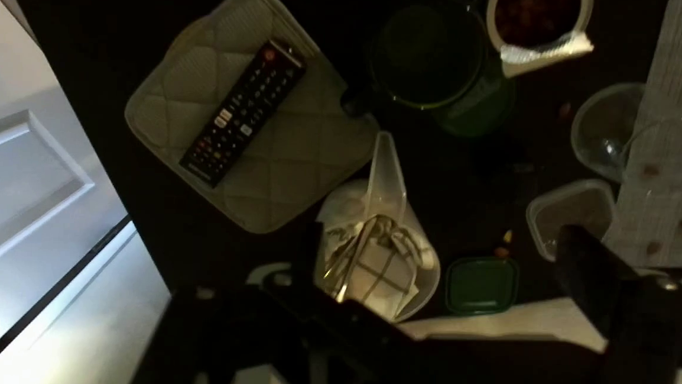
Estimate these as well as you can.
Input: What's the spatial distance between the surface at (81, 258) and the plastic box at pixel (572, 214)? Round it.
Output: Approx. 110 centimetres
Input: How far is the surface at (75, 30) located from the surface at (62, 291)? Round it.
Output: Approx. 68 centimetres
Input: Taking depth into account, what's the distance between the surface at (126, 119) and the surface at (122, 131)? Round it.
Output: Approx. 3 centimetres
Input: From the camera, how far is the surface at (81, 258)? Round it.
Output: Approx. 110 centimetres
